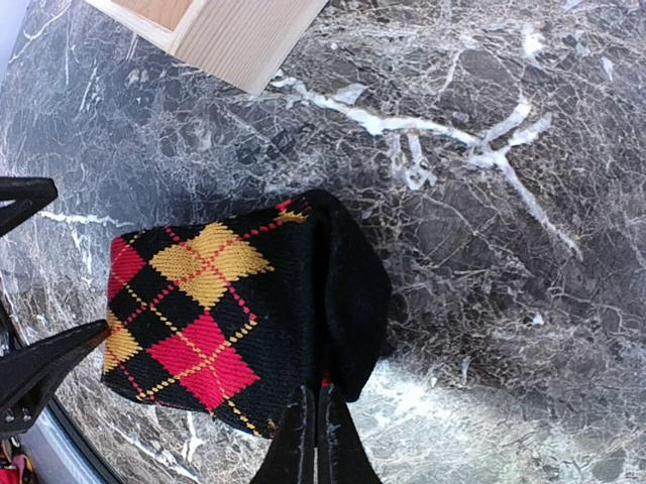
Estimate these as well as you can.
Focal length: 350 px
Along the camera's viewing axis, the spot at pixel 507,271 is 10.5 centimetres out.
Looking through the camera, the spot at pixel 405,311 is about 12.2 centimetres away.
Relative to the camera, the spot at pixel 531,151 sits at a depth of 9.9 centimetres.
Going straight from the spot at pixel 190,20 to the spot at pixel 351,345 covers 11.8 centimetres.
